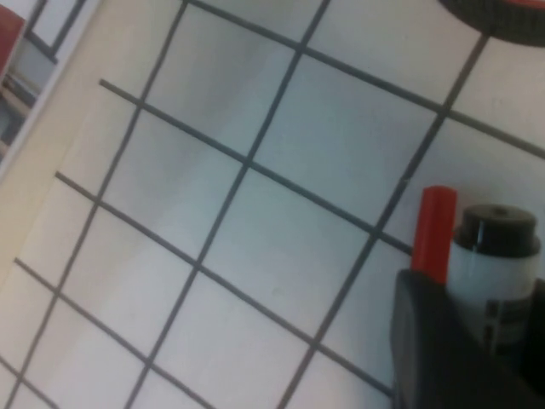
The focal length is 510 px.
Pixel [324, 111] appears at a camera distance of 16.8cm.
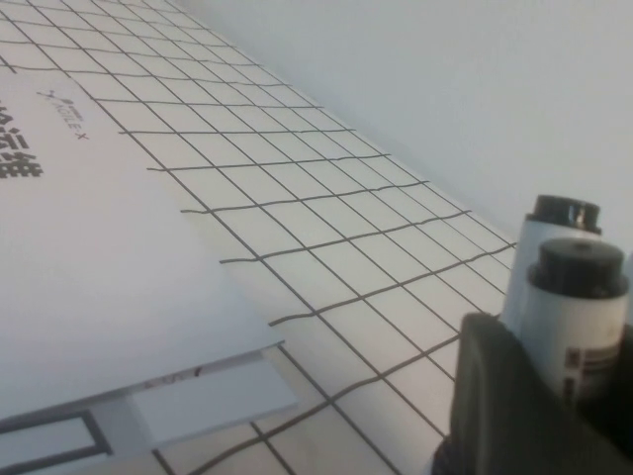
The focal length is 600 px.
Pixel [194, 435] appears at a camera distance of 17.8cm.
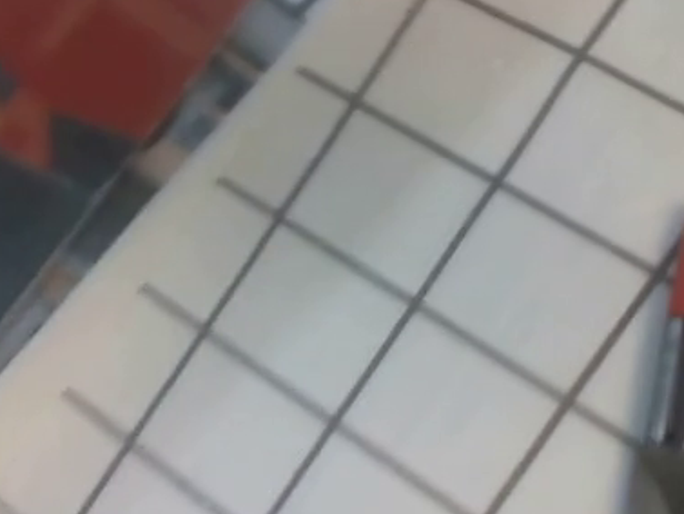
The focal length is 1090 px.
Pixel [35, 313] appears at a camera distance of 29.8cm.
